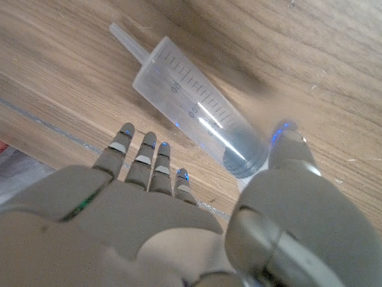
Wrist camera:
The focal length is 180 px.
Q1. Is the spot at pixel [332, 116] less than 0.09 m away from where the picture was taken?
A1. no

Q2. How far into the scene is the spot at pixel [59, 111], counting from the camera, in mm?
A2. ~288 mm

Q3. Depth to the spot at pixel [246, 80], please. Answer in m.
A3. ~0.163 m

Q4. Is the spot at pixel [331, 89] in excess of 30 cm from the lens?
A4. no

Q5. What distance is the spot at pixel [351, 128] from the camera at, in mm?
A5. ~167 mm

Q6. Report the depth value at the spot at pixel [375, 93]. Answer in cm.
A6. ~14.3 cm

